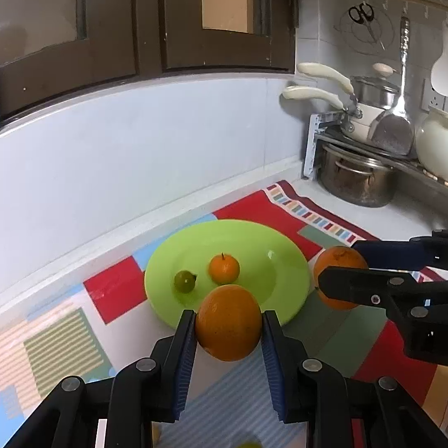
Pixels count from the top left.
1. If a lidar swept both from the same distance, which of the steel pot near (359, 179) or the small orange near (227, 323) would it hit with more beams?
[A] the steel pot
[B] the small orange
[A] the steel pot
2. Which would need a bigger patch of clear table to be put down, the steel pot near (359, 179) or the small orange near (227, 323)?
[A] the steel pot
[B] the small orange
[A] the steel pot
3. Hit the steel pot near (359, 179) from its left side, as seen in the image: would it move toward the picture's middle?
[A] yes
[B] no
[B] no
4. Suppose the image is cut in two down the middle and only the left piece is saved. Is the steel pot near (359, 179) in the saved piece?
[A] no
[B] yes
[A] no
